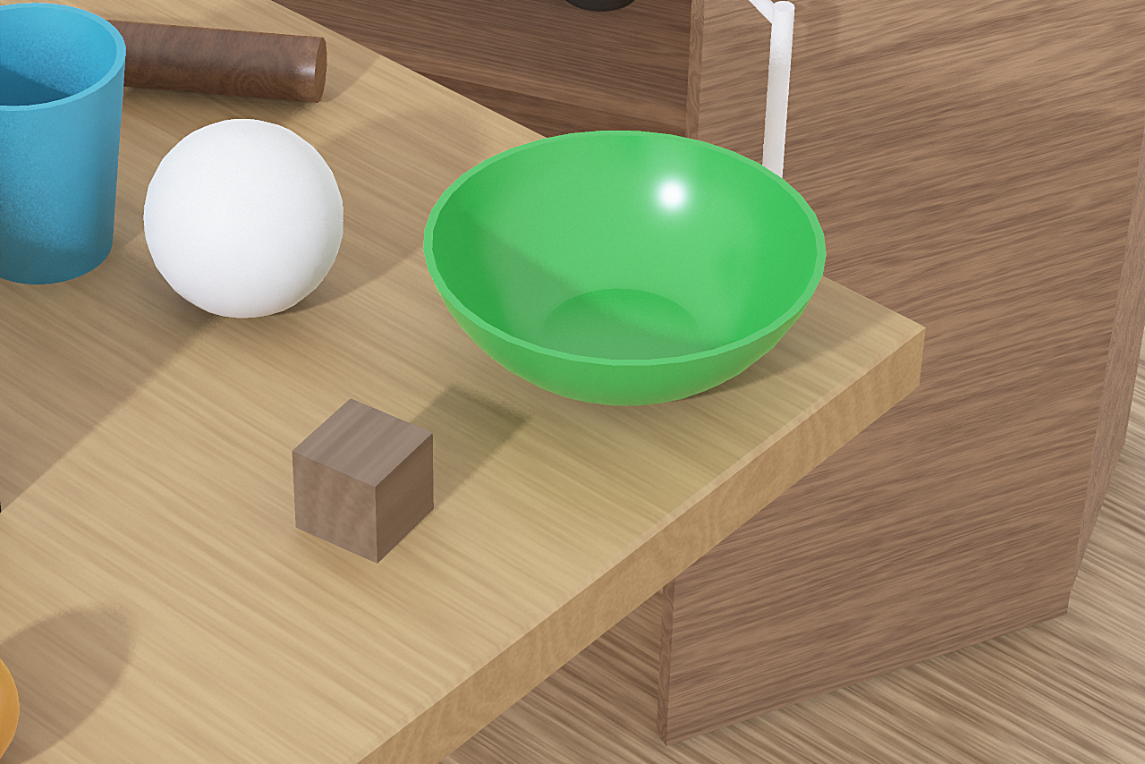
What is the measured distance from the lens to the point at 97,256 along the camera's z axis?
3.541 ft

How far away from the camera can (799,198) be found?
104.7cm

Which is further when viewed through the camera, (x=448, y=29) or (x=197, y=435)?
(x=448, y=29)

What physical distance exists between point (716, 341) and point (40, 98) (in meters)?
0.26

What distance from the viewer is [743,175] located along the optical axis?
1065 mm

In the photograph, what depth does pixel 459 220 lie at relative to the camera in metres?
1.05

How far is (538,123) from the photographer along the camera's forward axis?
2.15 meters

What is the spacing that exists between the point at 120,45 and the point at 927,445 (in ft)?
2.88

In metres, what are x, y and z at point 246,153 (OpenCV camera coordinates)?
(-0.109, -0.076, 1.021)

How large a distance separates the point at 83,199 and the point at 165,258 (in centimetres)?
4.6

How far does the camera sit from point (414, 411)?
40.23 inches

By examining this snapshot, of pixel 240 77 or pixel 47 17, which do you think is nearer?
pixel 47 17

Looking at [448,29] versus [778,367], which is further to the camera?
[448,29]

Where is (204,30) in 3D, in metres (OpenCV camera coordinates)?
(-0.140, -0.133, 1.160)

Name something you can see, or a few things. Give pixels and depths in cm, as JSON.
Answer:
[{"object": "ball", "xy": [243, 218], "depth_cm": 101.4}, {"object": "block", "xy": [363, 479], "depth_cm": 94.4}]

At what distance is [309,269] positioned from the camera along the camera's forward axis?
103.2cm

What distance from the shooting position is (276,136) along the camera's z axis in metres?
1.03

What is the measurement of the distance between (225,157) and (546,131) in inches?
44.99
